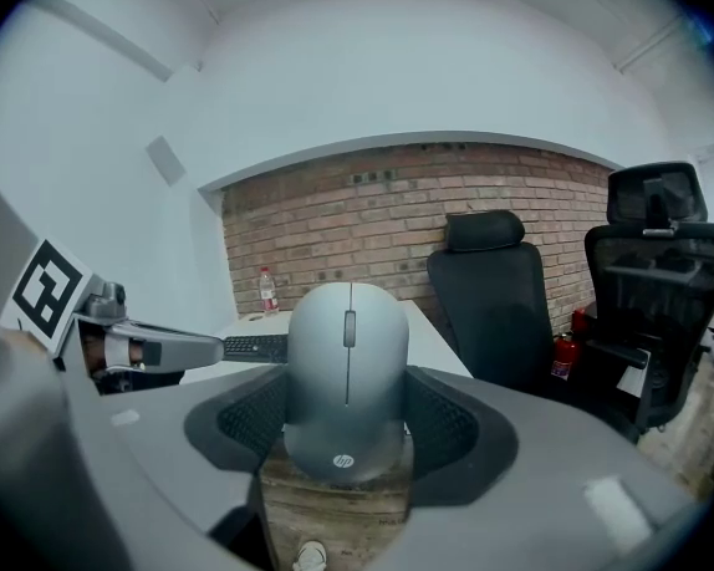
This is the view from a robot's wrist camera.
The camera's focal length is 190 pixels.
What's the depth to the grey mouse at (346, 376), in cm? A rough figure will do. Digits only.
8
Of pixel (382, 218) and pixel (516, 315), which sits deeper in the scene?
pixel (382, 218)
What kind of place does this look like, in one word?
Office
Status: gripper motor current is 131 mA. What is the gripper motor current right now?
The gripper motor current is 131 mA.
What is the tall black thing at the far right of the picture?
An office chair
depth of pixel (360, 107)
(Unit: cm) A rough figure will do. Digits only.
56
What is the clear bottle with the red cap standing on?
The bottle is standing on a white table.
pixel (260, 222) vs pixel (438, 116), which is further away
pixel (260, 222)
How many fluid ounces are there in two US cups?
There are 16 US fluid ounces in two US cups.
